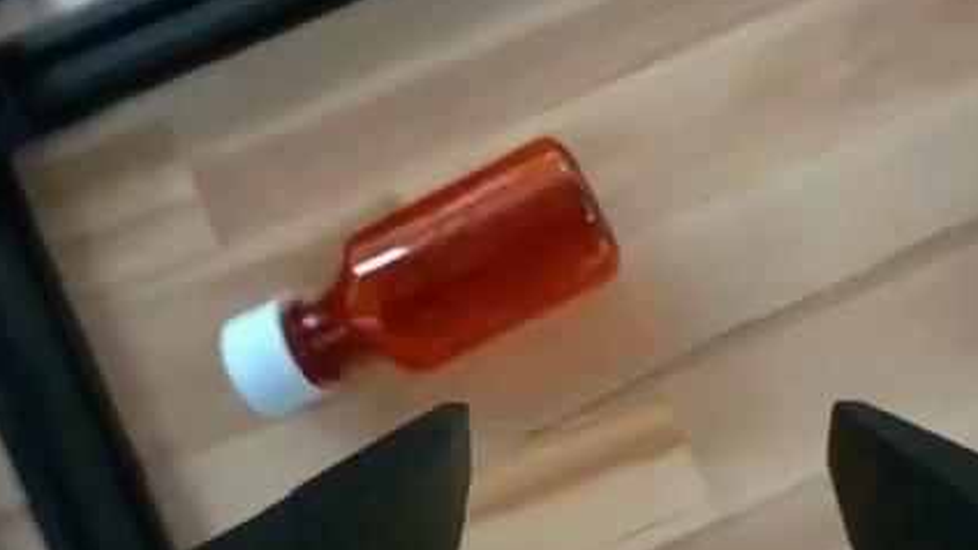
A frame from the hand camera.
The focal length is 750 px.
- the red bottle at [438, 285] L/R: Left.
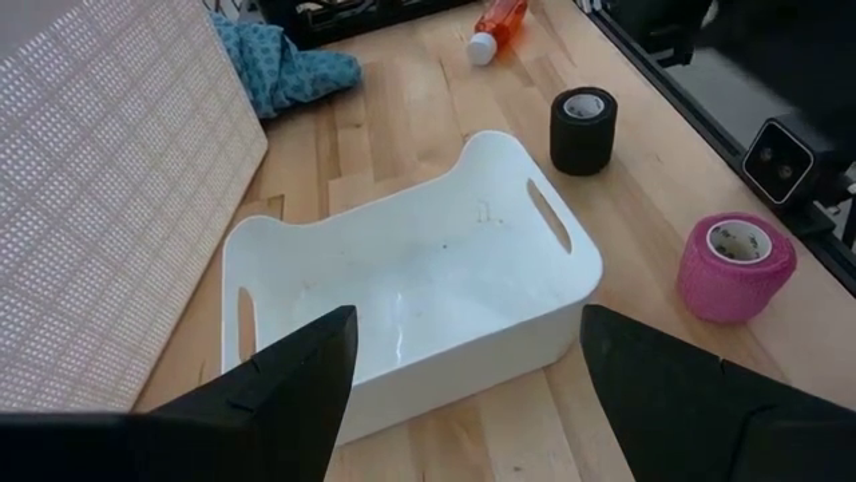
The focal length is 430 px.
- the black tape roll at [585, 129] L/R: Right.
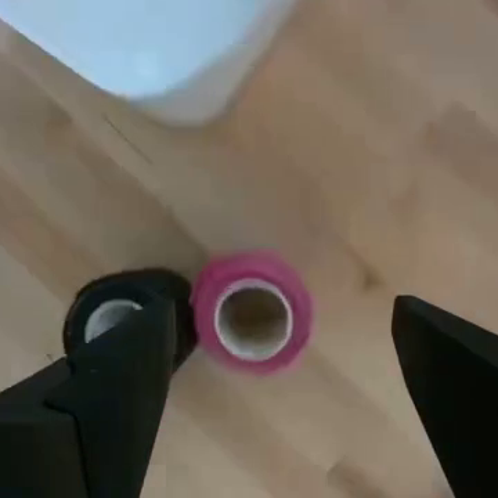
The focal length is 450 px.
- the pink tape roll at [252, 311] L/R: Left.
